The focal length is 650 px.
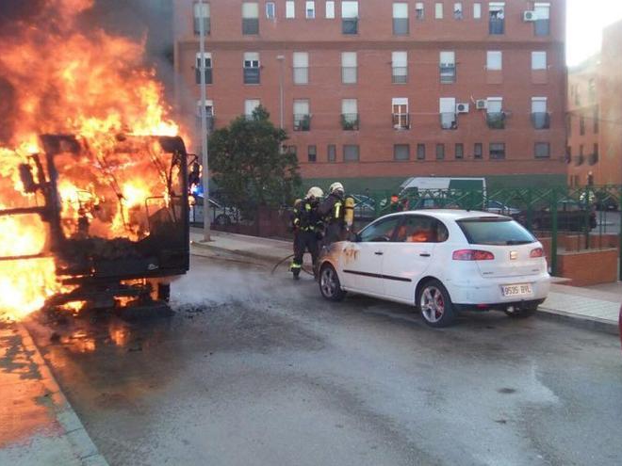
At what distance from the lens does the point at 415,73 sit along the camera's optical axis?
126 ft

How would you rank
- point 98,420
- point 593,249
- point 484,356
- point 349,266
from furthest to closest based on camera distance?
point 593,249 → point 349,266 → point 484,356 → point 98,420

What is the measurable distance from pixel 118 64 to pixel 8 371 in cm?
502

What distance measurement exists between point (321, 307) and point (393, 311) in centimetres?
103

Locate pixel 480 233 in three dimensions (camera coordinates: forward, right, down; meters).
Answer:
(7.45, 1.97, 0.00)

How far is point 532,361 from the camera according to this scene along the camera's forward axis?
609 cm

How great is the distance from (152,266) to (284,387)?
3564 millimetres

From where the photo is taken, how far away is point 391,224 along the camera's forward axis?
8.61m

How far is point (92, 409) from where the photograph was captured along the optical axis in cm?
493

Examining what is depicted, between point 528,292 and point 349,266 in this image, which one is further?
point 349,266

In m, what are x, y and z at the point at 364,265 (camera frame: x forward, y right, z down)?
(8.75, 0.72, 0.44)

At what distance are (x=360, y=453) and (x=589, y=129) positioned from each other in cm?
3455

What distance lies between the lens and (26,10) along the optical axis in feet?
28.1

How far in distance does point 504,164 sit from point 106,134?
34104 millimetres

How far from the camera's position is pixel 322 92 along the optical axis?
38.2m

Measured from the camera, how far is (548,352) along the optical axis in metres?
6.44

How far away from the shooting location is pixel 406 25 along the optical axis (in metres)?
38.0

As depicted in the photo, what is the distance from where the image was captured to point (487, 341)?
6.92 meters

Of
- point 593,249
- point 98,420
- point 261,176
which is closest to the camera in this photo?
point 98,420

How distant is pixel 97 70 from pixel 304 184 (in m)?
29.4

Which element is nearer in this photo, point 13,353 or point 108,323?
point 13,353

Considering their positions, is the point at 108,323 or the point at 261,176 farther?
the point at 261,176

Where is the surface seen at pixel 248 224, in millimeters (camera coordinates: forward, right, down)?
(22362, -2151, -292)
